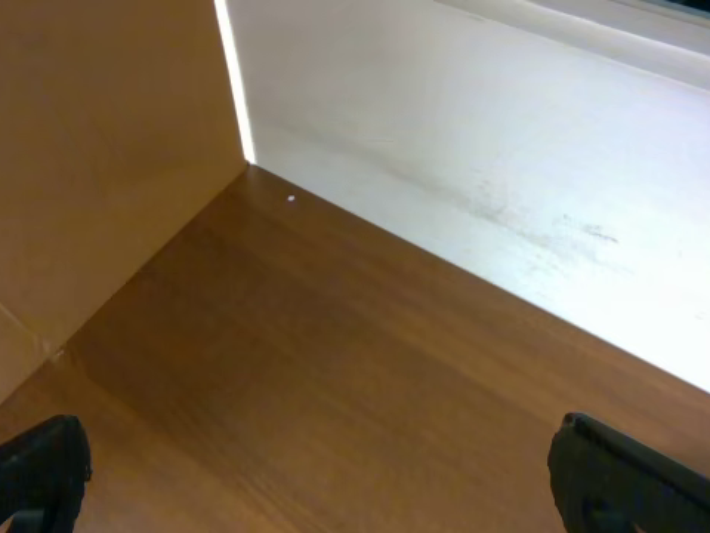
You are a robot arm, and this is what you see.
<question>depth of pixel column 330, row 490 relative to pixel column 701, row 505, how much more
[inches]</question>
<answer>19.1 in.</answer>
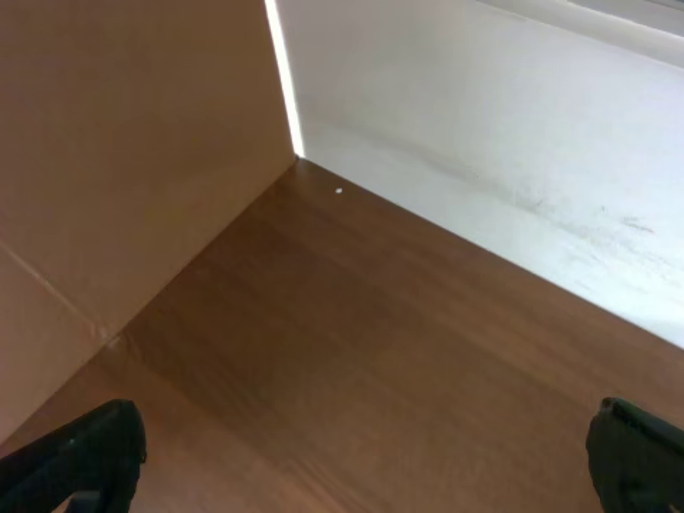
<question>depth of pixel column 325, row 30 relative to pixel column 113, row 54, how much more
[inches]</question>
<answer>4.0 in.</answer>
